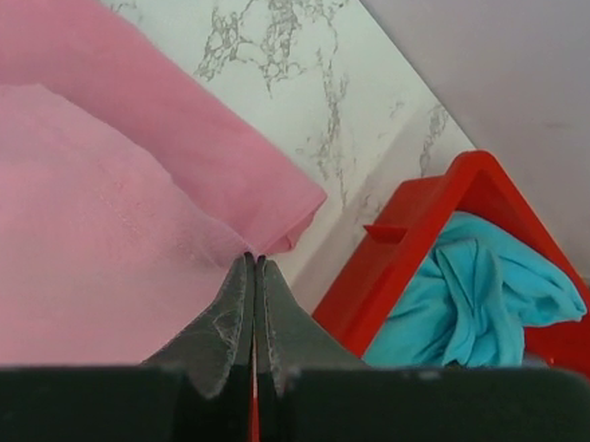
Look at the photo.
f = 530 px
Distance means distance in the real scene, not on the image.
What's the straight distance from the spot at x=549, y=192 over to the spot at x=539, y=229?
Straight line: 9.3 cm.
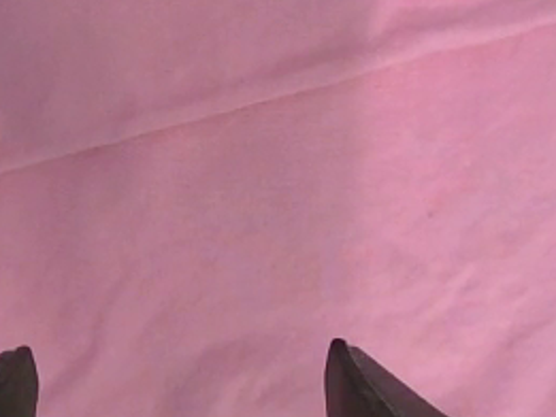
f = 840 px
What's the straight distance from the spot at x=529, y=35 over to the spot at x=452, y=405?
Straight line: 11.0 cm.
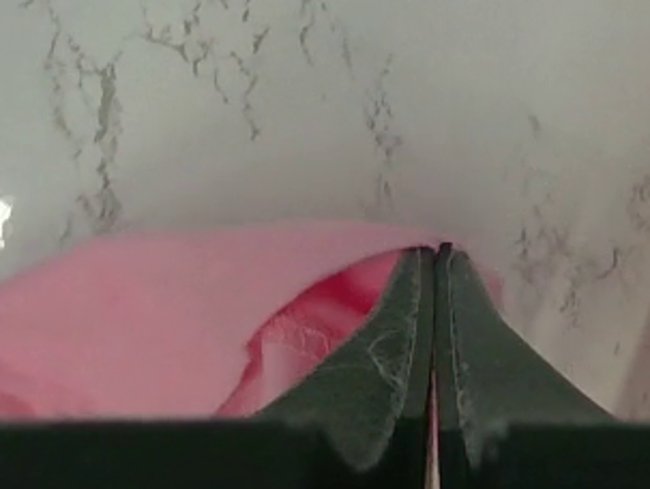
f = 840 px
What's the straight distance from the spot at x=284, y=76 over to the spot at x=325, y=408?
Straight line: 23.0 cm.
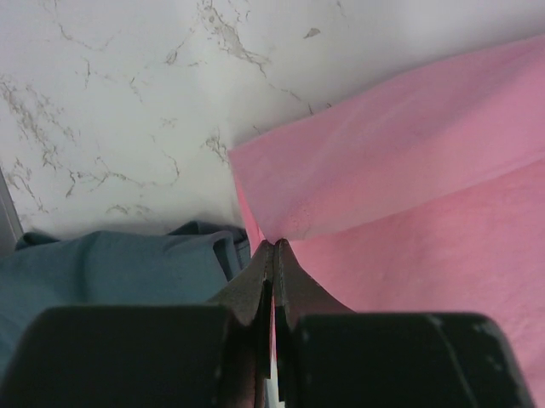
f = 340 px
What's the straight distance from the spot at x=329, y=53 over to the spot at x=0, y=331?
Straight line: 35.0 cm.
